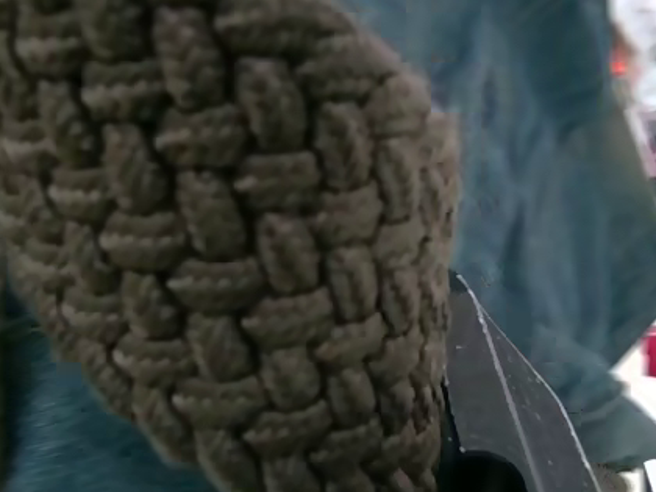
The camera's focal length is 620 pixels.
direct distance the surface at 66,417–the surface at 586,17	342 millimeters
real distance the surface at 480,19 to the surface at 619,395	191 millimeters
estimated depth of the surface at 586,17	336 millimeters
dist the surface at 574,235 to the surface at 256,442	335 millimeters
